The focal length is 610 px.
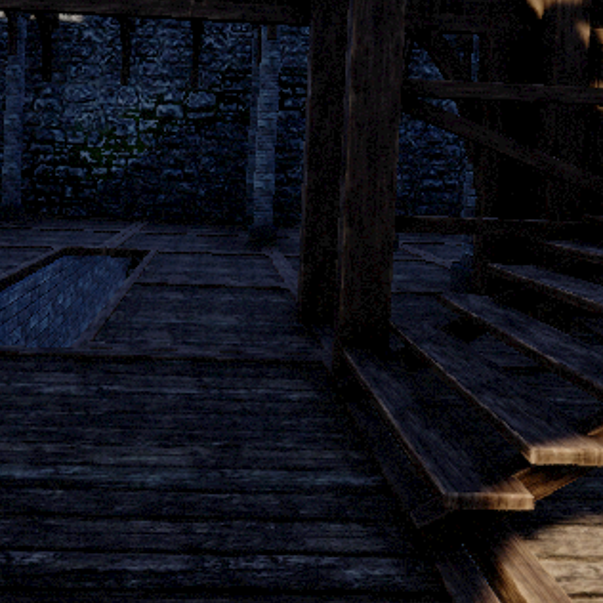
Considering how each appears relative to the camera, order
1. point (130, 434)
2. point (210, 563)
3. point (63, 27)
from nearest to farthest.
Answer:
point (210, 563) → point (130, 434) → point (63, 27)

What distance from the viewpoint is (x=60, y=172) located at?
1681 centimetres

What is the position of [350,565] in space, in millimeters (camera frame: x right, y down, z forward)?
(165, 983, 2622)

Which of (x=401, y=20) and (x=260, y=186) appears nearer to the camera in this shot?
(x=401, y=20)

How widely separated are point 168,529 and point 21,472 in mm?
872

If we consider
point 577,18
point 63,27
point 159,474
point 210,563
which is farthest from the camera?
point 63,27

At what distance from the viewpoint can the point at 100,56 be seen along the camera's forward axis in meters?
16.2

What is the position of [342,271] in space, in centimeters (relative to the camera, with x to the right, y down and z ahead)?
(26, -23, 421)

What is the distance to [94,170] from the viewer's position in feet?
55.6

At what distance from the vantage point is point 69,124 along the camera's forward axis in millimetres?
16536

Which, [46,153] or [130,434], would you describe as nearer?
[130,434]

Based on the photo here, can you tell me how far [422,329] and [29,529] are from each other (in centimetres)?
261

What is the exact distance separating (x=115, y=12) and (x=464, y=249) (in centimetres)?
516

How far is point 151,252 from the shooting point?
10.3 metres

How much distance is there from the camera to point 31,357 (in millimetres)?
4681

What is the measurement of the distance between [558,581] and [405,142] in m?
16.1

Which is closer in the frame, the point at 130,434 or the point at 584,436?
the point at 584,436

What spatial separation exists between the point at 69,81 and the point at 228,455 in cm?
1601

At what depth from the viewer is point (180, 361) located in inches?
191

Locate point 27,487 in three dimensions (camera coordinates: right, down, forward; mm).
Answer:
(-1286, 837, 2923)

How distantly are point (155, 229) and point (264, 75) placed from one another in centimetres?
481

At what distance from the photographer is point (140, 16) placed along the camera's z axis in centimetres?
556

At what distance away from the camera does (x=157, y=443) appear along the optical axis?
137 inches
